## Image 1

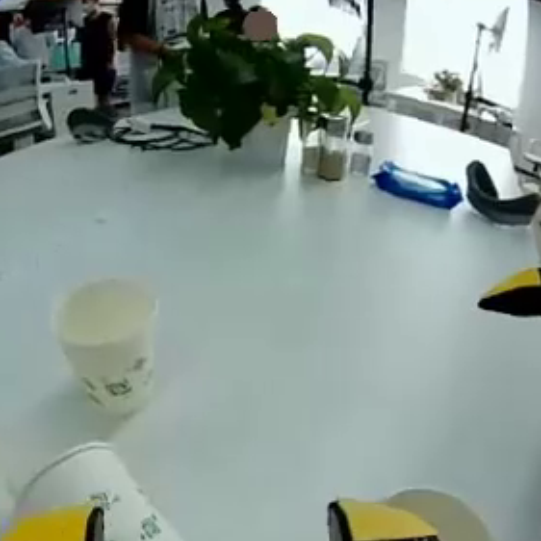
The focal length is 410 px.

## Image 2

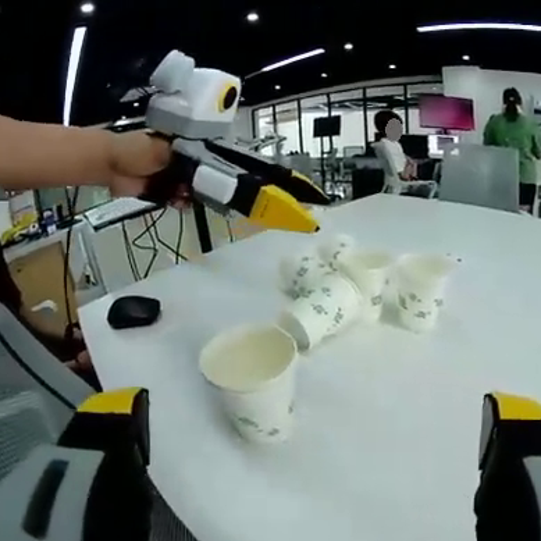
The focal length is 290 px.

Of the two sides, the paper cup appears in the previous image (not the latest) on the left.
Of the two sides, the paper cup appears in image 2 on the right.
